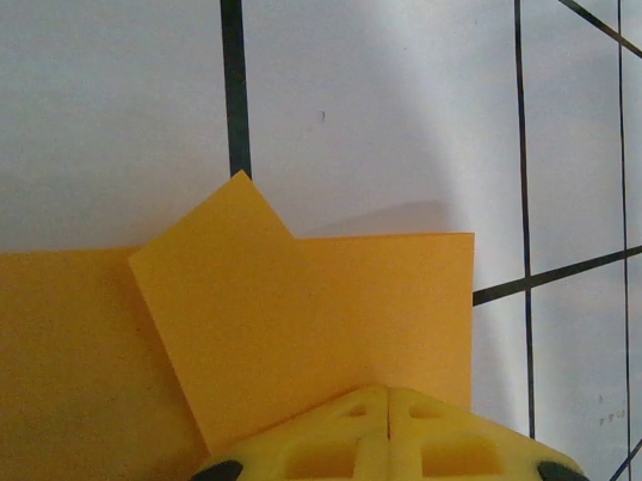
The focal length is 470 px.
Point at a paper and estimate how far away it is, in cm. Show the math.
Position in the image: (294, 333)
Opposite edges: (162, 341), (318, 272)
Size in pixels = √((318 - 162)² + (341 - 272)²) = 171 px
Real size ≈ 2.6 cm
Distance = focal length · real size / size in pixels = 470 · 2.6 / 171 = 7.1 cm
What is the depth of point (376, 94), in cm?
10.2
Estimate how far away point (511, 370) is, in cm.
14.4
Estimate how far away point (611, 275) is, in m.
0.208
